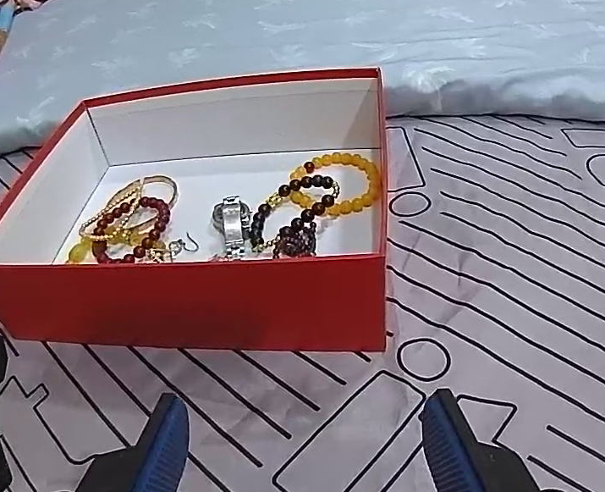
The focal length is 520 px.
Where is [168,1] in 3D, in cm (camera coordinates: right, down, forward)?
(-17.5, -32.5, 62.6)

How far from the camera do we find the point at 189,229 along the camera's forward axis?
1.113 feet

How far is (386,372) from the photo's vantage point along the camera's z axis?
243 mm

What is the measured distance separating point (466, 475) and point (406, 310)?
7.44 inches

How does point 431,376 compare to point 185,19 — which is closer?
point 431,376

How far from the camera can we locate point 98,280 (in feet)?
0.771

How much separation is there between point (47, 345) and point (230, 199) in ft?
0.474

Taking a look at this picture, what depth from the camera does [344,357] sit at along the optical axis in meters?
0.253

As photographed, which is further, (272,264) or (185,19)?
(185,19)

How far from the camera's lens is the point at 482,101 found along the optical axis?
0.383 meters

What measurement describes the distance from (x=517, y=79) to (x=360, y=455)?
309 mm

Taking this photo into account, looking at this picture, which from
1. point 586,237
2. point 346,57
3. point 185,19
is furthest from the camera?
point 185,19

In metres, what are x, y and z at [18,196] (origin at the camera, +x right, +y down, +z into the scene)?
(-0.181, -0.034, 0.300)

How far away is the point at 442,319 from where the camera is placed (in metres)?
0.261

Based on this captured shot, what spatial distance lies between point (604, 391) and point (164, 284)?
8.41 inches

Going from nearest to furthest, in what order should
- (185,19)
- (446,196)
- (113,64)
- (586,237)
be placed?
(586,237)
(446,196)
(113,64)
(185,19)

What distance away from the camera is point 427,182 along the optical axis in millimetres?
344

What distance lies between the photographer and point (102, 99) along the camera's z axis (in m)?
0.373

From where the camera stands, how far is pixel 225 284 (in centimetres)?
22.7

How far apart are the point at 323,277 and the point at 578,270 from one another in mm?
157

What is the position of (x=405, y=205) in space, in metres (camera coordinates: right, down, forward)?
(0.066, -0.026, 0.330)

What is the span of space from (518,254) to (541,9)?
37.1 cm
